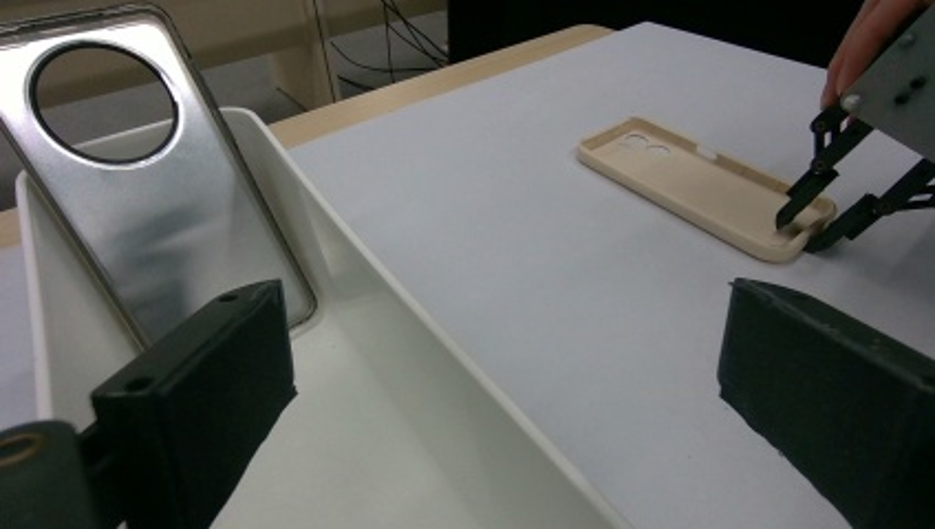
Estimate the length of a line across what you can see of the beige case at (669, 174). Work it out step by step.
Physical span: about 16.7 cm
Edges: (589, 139), (809, 235)
Span in the image = sqrt((809 - 589)^2 + (235 - 139)^2) = 240 px
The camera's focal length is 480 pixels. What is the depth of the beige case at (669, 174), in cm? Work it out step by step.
Depth = focal length * physical span / span in the image = 480 * 16.7 / 240 = 33.4 cm
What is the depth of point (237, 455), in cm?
7.6
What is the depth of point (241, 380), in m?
0.08
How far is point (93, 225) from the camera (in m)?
0.21
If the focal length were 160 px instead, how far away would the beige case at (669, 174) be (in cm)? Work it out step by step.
Depth = focal length * physical span / span in the image = 160 * 16.7 / 240 = 11.1 cm
